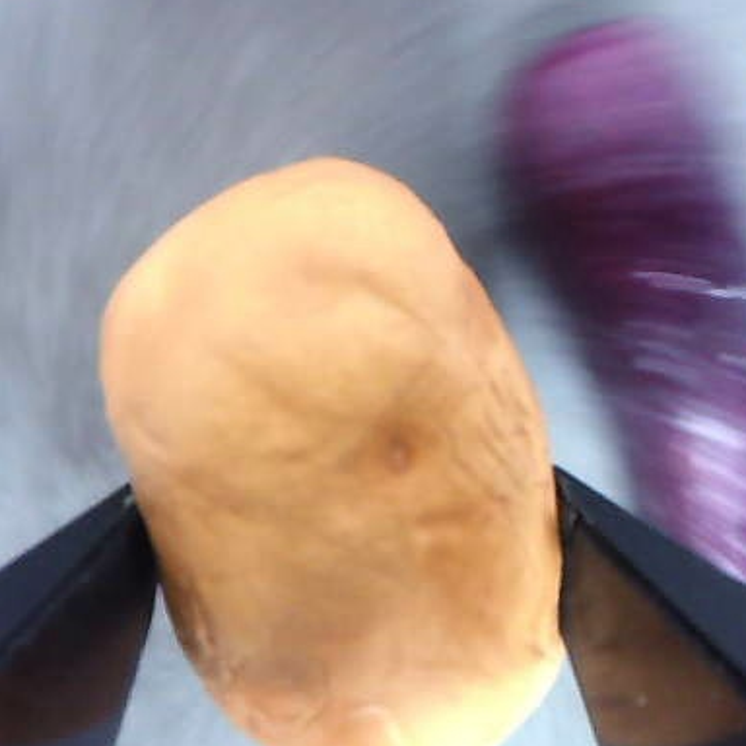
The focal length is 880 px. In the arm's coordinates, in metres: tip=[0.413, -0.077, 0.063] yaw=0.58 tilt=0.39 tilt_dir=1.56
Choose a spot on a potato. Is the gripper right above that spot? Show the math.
Potato: at (339, 474)
Where the gripper would land: (352, 498)
Error right in the image ≈ -0.008 m
Error up in the image ≈ 0.010 m
Image right, in the arm's axes = (cos(yaw), sin(yaw)) = (cos(0.58), sin(0.58)) = (0.836, 0.548)
Image up, in the arm's axes = (-sin(yaw), cos(yaw)) = (-0.548, 0.836)
Move = error right × image right + error up × image up = -0.008 × (0.836, 0.548) + 0.010 × (-0.548, 0.836) = (-0.012, 0.004) m
New position = tip + move = (0.413, -0.077) + (-0.012, 0.004) = (0.401, -0.073) m
Length of the move = √((-0.012)² + 0.004²) = 0.013 m
Lined up (within 0.02 m)? 0.013 < 0.02, so yes
